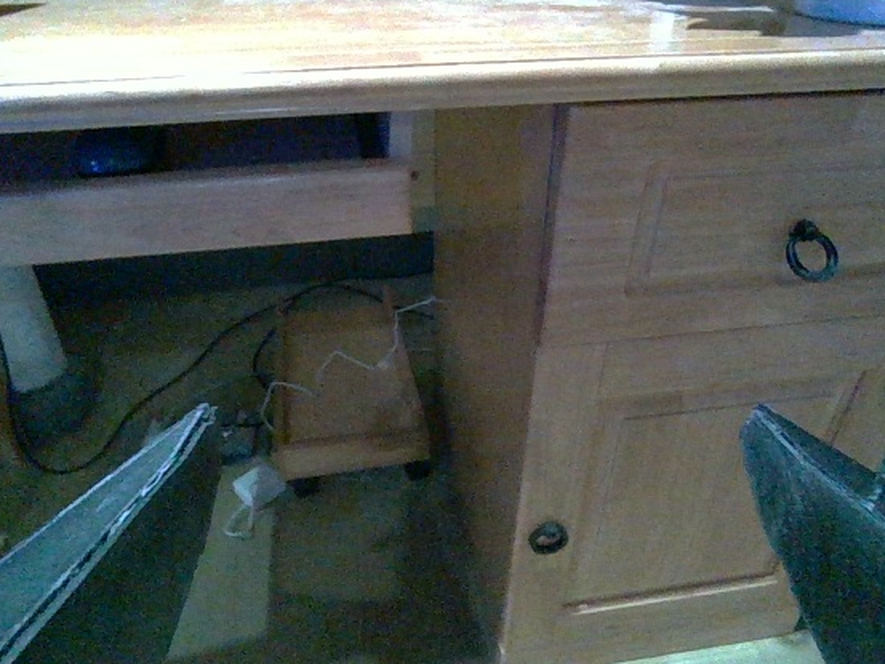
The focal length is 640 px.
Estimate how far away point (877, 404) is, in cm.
60.3
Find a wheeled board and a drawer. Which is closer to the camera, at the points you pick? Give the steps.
Wheeled board: pixel (346, 391), depth ≈ 110.7 cm
Drawer: pixel (744, 192), depth ≈ 45.1 cm
Compare the depths: 45.1 < 110.7
Closer: drawer
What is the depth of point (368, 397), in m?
1.089
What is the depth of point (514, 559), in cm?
64.9
